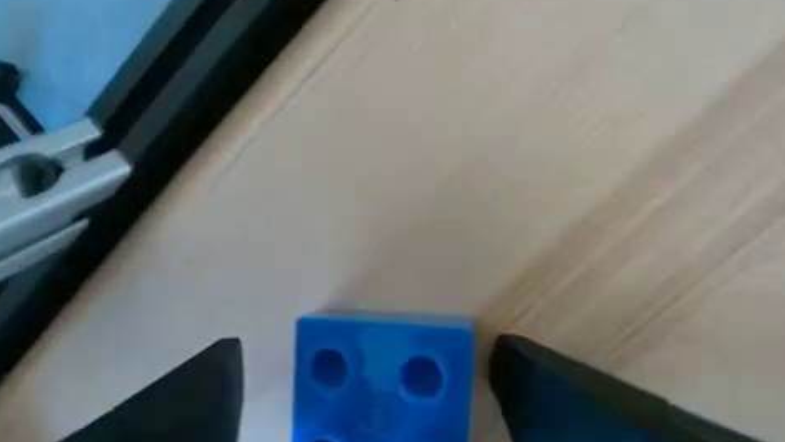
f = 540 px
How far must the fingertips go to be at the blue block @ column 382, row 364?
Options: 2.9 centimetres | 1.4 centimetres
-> 1.4 centimetres
